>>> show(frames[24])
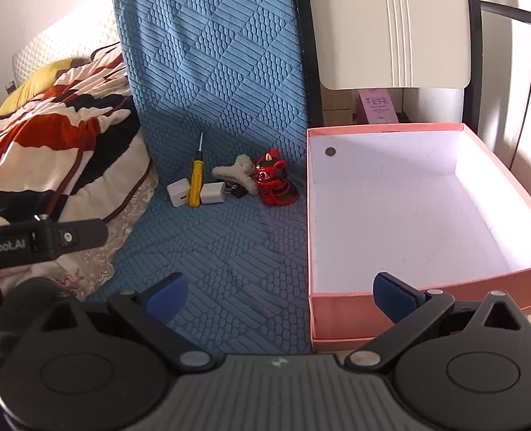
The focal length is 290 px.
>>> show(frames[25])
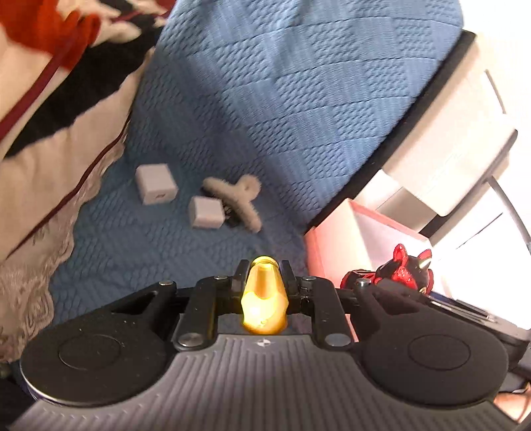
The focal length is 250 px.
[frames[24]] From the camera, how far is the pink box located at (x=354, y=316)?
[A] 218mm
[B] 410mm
A
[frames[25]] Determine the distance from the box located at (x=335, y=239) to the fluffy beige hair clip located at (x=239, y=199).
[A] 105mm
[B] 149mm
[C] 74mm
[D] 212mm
B
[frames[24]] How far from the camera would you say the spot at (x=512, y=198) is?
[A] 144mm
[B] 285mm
B
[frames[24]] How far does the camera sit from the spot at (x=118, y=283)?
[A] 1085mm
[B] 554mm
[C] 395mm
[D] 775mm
C
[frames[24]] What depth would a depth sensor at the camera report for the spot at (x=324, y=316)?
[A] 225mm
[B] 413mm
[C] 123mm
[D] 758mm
A
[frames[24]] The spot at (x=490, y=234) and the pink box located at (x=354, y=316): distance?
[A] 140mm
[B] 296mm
B
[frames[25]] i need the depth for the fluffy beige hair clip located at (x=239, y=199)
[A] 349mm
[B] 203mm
A
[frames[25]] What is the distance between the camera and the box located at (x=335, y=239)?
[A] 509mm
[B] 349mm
B
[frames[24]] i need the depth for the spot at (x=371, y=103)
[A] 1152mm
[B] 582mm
A
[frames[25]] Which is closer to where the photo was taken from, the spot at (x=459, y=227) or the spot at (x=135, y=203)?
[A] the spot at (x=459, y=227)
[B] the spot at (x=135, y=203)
B
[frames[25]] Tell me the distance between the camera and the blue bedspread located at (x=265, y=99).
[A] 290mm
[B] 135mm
A
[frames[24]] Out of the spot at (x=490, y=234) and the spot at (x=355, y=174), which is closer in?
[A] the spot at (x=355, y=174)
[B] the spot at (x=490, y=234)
B
